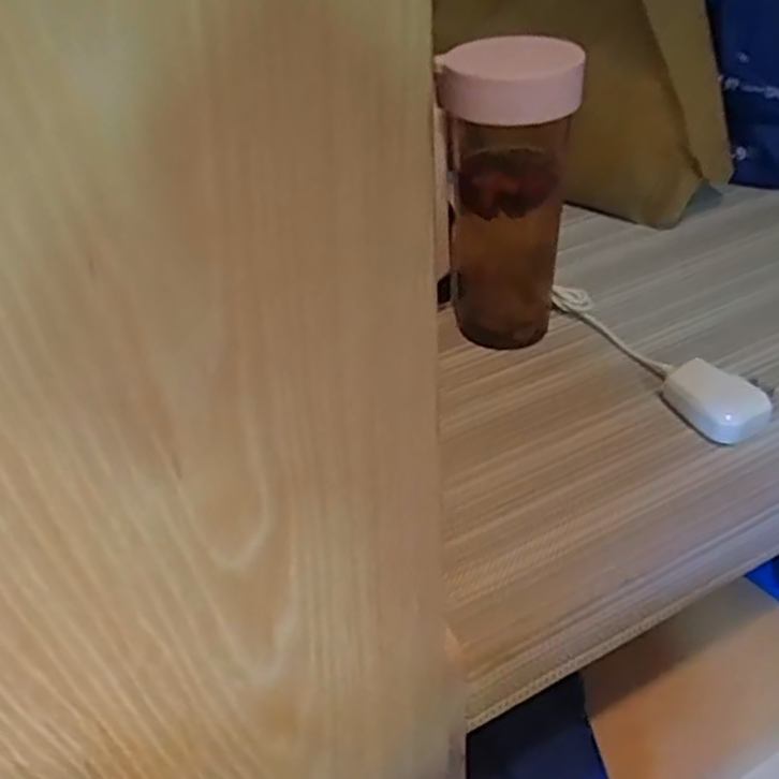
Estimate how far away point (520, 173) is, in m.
0.476
